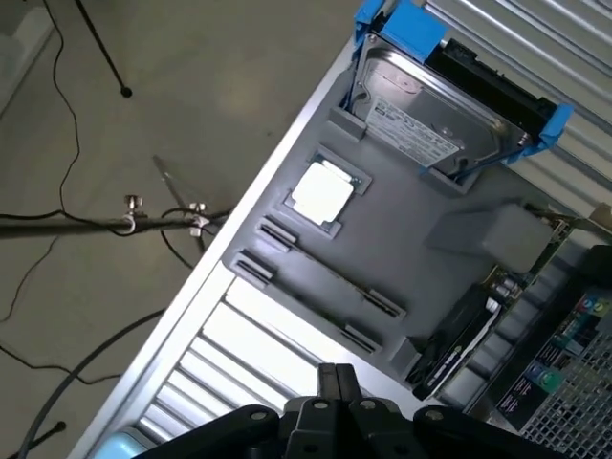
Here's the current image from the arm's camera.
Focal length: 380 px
Of the ram stick at (336, 273) and the blue caddy at (434, 114), the one with the larger depth is the ram stick.
The distance from the spot at (383, 428) to the blue caddy at (434, 114) is 7 inches.
The distance from the spot at (382, 310) to the processor chip at (325, 191) is 4 inches.
The depth of the processor chip at (325, 191) is 13 inches.
In the depth comparison of the spot at (284, 344) and the spot at (383, 428), the closer one is the spot at (383, 428).
Taking depth into account, the spot at (108, 242) and the ram stick at (336, 273) are 45 inches apart.
